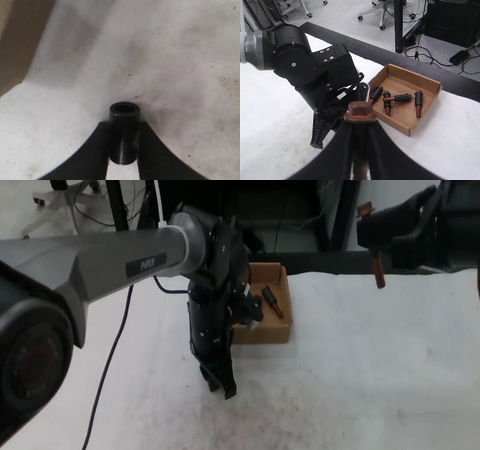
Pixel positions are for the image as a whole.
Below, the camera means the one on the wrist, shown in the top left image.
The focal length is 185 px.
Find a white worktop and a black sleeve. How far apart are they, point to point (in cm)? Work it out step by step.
White worktop: at (180, 56), depth ≈ 10.3 cm
Black sleeve: at (124, 132), depth ≈ 10.4 cm
Gap in the image plane ≈ 5.2 cm
Depth gap = 10.4 - 10.3 = 0.1 cm
Straight-line distance = sqrt(gap in the image plane^2 + depth gap^2) = sqrt(5.2^2 + 0.1^2) = 5.2 cm
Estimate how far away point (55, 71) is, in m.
0.11
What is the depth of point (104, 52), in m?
0.10
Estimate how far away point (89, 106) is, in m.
0.12
